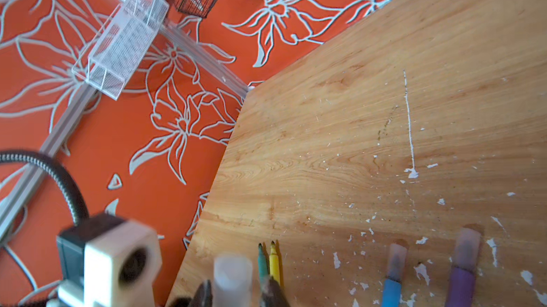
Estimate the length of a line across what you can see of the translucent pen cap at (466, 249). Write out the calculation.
Physical size ~ 3.4 cm
Edge pixels: (463, 268), (470, 228)
Apparent size = sqrt((470 - 463)**2 + (268 - 228)**2) = 41 px
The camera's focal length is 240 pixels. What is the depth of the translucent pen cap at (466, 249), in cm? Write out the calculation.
Depth = focal length * physical size / apparent size = 240 * 3.4 / 41 = 19.9 cm
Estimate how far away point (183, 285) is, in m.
0.610
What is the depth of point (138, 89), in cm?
71.5
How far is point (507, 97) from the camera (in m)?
0.245
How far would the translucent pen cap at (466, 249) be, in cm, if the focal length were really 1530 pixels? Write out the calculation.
Depth = focal length * physical size / apparent size = 1530 * 3.4 / 41 = 126.9 cm
